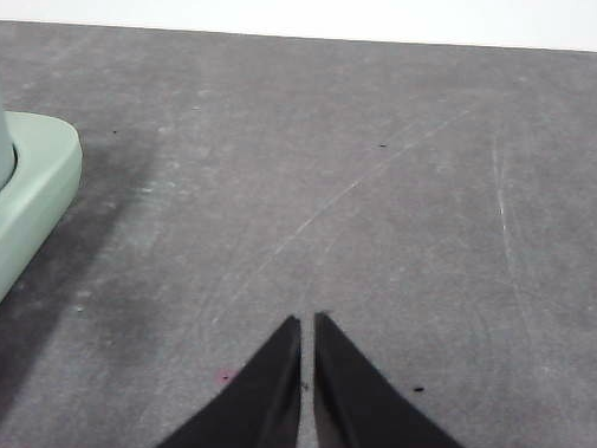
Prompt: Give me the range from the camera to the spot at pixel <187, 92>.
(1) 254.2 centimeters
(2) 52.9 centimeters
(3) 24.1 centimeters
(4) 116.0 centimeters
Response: 2

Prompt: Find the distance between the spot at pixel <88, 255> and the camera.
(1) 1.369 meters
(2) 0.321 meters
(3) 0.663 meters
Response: 2

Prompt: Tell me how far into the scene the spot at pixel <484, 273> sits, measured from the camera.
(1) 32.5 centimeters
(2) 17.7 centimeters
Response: 1

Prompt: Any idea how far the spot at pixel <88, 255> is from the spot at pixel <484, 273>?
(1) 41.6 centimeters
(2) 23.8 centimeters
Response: 2

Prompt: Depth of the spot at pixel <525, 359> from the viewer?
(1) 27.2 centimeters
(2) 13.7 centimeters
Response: 1

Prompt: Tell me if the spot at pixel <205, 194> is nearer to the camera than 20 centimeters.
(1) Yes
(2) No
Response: 2

